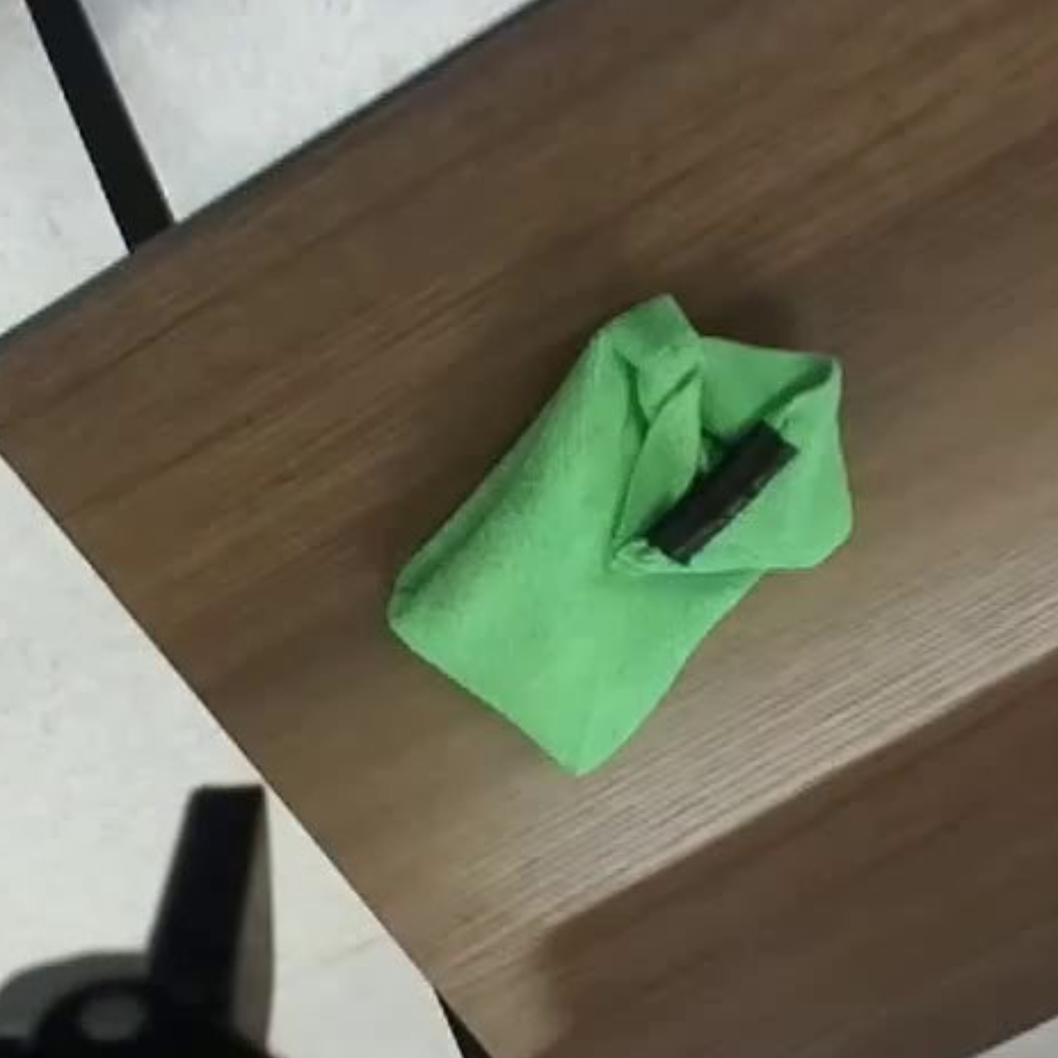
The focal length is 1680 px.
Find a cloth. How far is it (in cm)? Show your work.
Pixel: (544, 606)
Edge pixels: (496, 709), (791, 352)
Apparent size = √((791 − 496)² + (709 − 352)²) = 463 px
True size ≈ 15.3 cm
Distance from the camera = focal length × true size ÷ apparent size = 1680 × 15.3 ÷ 463 = 55.5 cm
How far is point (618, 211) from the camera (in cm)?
50.2
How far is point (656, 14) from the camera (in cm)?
47.5
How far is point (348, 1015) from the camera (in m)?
1.668
